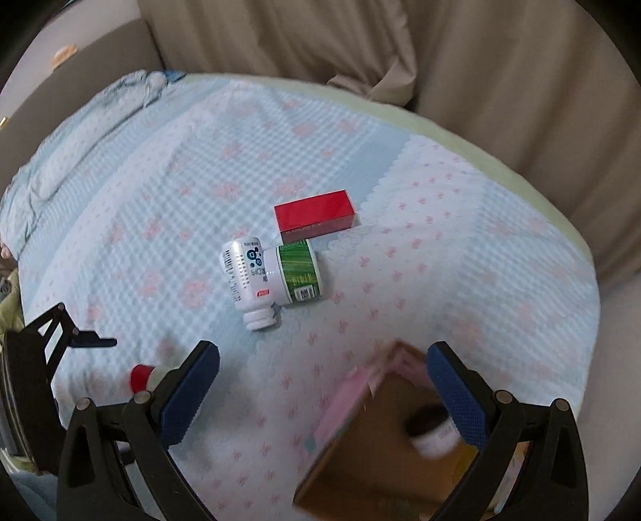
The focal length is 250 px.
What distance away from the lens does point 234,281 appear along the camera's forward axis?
259 mm

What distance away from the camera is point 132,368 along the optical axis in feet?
0.827

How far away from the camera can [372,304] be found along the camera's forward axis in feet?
0.953

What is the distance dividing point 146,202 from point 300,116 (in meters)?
0.359

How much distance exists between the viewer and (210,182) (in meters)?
0.374

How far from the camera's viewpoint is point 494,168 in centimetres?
39.7

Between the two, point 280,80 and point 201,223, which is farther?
point 280,80

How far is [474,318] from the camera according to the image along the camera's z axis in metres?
0.276

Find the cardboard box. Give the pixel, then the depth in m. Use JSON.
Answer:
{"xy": [361, 461], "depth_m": 0.210}

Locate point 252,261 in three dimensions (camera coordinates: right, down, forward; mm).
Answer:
(-75, -13, 260)

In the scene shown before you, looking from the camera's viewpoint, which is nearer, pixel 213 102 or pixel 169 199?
pixel 169 199

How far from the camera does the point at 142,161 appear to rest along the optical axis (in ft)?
1.373

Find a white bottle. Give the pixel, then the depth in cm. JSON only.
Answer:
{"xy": [250, 280], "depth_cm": 25.7}

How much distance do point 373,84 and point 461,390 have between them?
664mm

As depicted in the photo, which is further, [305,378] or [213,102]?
[213,102]

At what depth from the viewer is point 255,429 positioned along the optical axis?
0.232 meters

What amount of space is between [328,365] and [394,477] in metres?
0.162

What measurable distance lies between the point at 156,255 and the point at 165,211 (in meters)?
0.086

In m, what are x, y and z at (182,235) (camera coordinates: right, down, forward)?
(-0.214, -0.059, 0.334)
